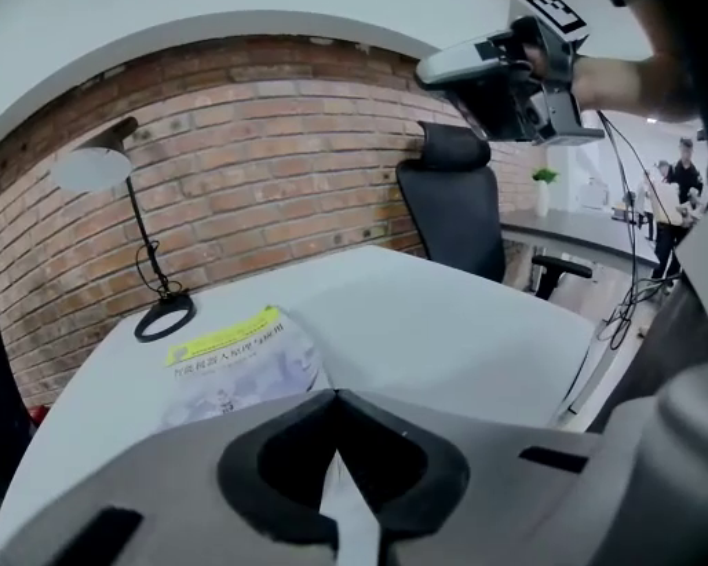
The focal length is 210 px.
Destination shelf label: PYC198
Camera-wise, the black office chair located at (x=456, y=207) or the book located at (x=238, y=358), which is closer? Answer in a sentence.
The book is closer.
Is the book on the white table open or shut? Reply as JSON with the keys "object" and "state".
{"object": "book", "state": "shut"}
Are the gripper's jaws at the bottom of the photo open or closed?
The gripper's jaws are closed, with their tips meeting.
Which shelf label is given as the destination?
The destination shelf label is PYC198.
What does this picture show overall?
A gripper's view of a white table with a book and a black lamp on it, in front of a brick wall, with an office chair and people in the background.
